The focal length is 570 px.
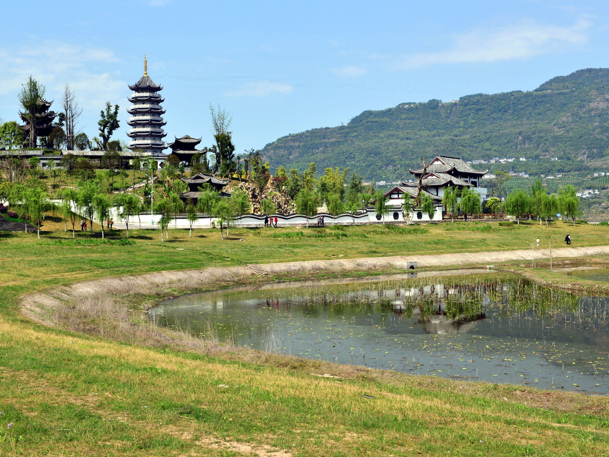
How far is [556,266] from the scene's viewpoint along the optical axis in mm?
63734

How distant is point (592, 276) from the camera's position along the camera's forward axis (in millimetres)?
55669

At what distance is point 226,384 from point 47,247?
143 feet

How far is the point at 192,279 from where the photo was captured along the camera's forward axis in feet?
163

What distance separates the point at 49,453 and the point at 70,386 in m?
5.08

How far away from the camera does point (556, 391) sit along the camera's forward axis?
20354mm

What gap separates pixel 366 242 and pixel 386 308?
3558cm

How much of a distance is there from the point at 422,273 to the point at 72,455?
49.7 meters

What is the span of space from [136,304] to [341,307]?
14.7 meters

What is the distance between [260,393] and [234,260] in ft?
133

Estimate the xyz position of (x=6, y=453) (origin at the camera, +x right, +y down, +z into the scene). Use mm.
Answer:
(-6119, 4611, 11631)

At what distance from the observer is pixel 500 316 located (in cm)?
3653

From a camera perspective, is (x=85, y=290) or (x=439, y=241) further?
(x=439, y=241)

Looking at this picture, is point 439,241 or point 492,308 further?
point 439,241

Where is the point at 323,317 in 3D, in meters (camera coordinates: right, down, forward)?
(1.25, 5.75, 36.80)

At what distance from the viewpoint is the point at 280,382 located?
1932 cm

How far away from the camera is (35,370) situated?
59.2ft

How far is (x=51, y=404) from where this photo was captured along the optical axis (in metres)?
15.0

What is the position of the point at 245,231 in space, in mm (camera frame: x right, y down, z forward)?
(-8016, 402, 76744)

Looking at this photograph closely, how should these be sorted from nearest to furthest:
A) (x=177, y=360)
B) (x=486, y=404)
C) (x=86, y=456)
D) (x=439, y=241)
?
(x=86, y=456), (x=486, y=404), (x=177, y=360), (x=439, y=241)

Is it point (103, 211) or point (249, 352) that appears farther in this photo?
point (103, 211)

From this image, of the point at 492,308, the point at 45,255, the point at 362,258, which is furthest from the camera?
the point at 362,258

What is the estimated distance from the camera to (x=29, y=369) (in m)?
18.1
